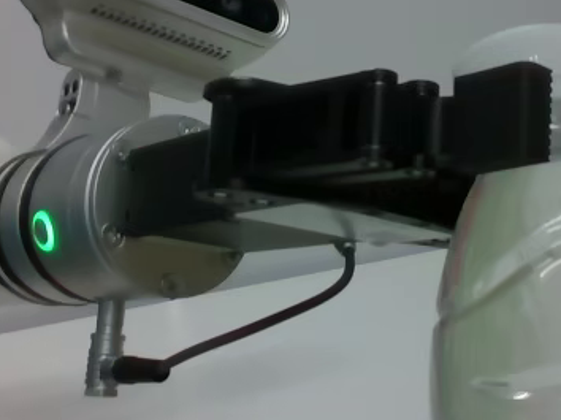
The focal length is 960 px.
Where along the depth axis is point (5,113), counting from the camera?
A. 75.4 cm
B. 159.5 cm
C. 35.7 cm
A.
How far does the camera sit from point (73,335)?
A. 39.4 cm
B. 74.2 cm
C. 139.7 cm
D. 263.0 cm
B.
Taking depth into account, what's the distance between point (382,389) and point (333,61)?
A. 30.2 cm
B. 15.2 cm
A.
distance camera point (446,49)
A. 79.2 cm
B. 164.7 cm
A.
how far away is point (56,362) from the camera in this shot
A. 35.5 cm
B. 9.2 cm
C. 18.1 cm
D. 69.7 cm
D.
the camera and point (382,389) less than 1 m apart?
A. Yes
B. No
A.
